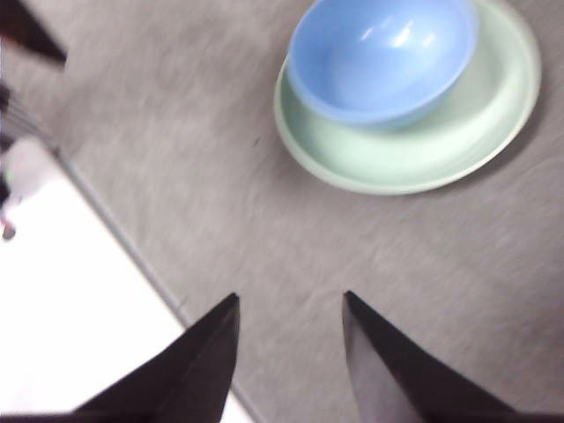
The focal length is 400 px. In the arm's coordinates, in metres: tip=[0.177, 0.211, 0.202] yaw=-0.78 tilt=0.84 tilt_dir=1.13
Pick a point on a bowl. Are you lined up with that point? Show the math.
Bowl: pixel (383, 57)
Going straight down, the gripper lands at: (375, 350)
Offset right in the image ≈ 0.027 m
Offset up in the image ≈ 0.241 m
Image right, in the arm's axes = (cos(yaw), sin(yaw)) = (cos(-0.78), sin(-0.78)) = (0.711, -0.703)
Image up, in the arm's axes = (-sin(yaw), cos(yaw)) = (0.703, 0.711)
Move = offset right × image right + offset up × image up = 0.027 × (0.711, -0.703) + 0.241 × (0.703, 0.711) = (0.189, 0.152) m
New position = tip + move = (0.177, 0.211) + (0.189, 0.152) = (0.366, 0.363) m
Length of the move = √(0.189² + 0.152²) = 0.243 m
Lined up (within 0.02 m)? 0.243 ≥ 0.02, so no
